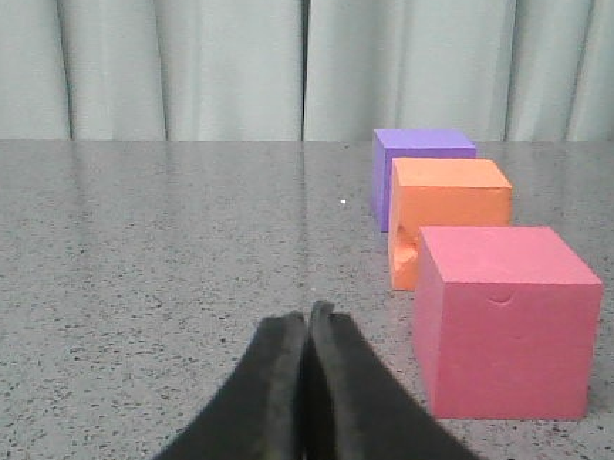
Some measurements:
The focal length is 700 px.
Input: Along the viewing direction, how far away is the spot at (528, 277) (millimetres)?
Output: Roughly 263 mm.
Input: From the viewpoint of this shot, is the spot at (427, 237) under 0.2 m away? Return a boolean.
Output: False
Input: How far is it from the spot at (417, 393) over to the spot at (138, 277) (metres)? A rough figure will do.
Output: I'd say 0.18 m.
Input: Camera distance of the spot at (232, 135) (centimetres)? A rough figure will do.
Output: Close to 73 cm.
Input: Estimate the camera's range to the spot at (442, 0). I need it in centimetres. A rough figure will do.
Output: I'd estimate 68 cm.
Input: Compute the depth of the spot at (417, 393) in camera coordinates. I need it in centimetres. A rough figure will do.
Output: It's about 30 cm away.
